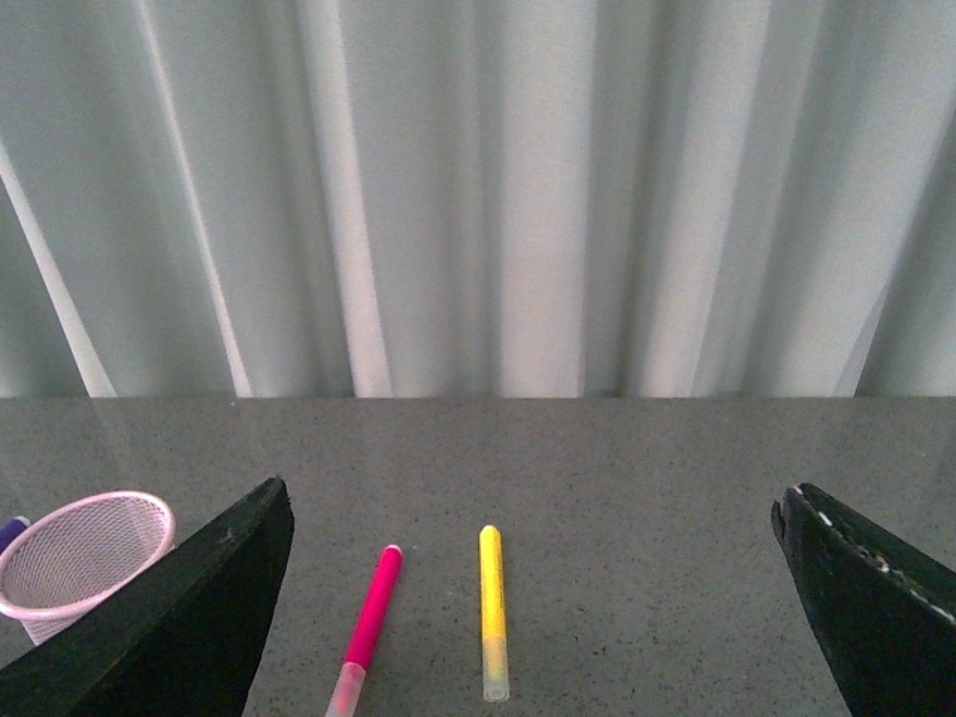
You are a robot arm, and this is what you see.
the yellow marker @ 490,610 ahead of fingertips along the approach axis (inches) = 7.3
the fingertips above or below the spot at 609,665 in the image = above
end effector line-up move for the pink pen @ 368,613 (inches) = left 3.2 / down 10.6
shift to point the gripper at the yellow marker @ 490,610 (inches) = left 0.0 / down 10.6
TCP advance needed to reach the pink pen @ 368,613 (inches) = 7.2
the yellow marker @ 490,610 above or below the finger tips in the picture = below
